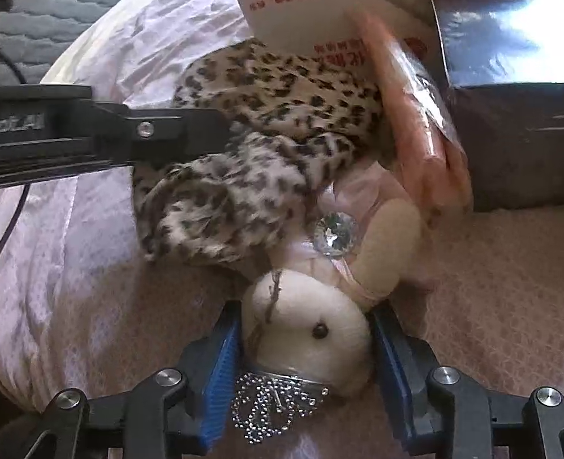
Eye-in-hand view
From the camera's viewpoint, is the surface at <89, 276> closer in than the surface at <252, 135>? True or false?
False
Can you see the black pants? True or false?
False
Where in the image do you see a cream plush toy, and how far from the camera (in inches)? Don't guess: give 'not visible' if it isn't shown.
<312, 325>, 4.0 in
